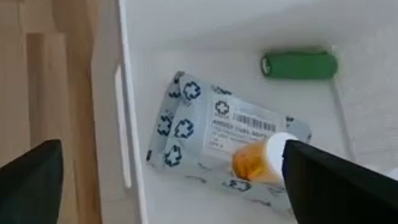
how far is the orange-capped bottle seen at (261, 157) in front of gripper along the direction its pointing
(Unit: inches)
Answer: 8.7
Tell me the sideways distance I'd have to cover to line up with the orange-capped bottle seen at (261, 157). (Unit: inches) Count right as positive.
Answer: +3.9
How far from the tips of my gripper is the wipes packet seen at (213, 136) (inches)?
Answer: 12.6
